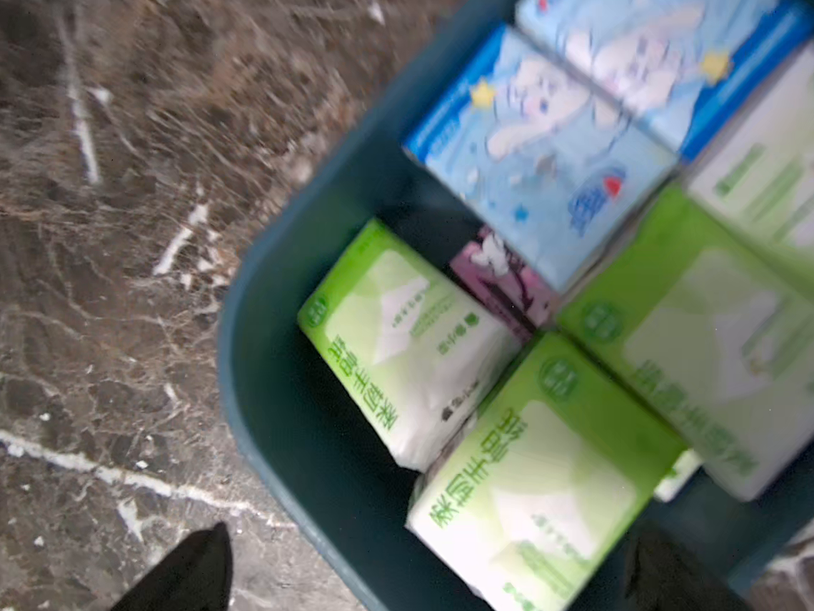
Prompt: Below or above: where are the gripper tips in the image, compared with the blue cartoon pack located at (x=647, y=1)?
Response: below

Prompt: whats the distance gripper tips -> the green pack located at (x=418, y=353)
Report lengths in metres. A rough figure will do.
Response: around 0.07 m

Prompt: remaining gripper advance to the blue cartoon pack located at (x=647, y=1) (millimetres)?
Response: around 107 mm

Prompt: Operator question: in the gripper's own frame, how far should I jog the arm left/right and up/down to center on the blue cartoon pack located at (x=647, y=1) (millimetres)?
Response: right by 68 mm and up by 91 mm

